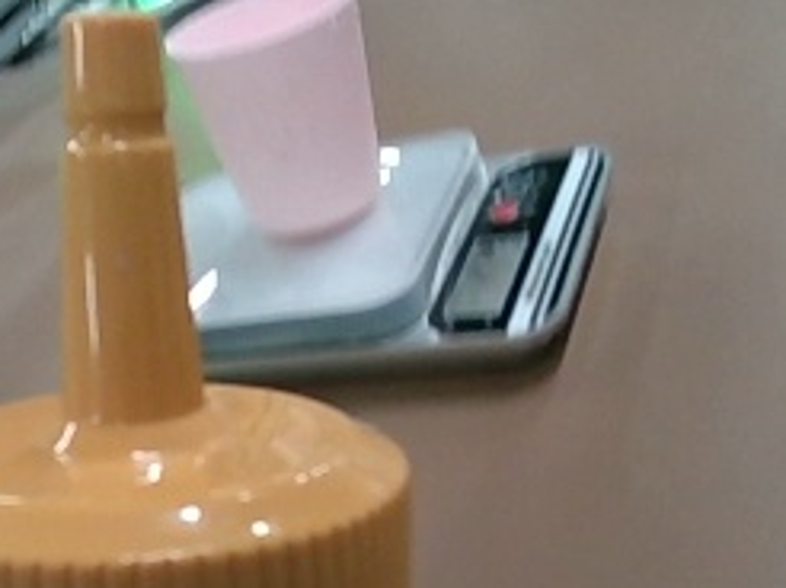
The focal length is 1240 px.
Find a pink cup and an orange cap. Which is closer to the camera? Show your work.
Pink cup: pixel (273, 62), depth ≈ 44.7 cm
Orange cap: pixel (145, 567), depth ≈ 8.8 cm
Depths: 8.8 < 44.7
Answer: orange cap
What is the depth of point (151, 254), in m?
0.099
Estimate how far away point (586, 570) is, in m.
0.354
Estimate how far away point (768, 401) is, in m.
0.387
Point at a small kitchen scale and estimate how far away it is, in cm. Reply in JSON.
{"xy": [464, 270], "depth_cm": 47.3}
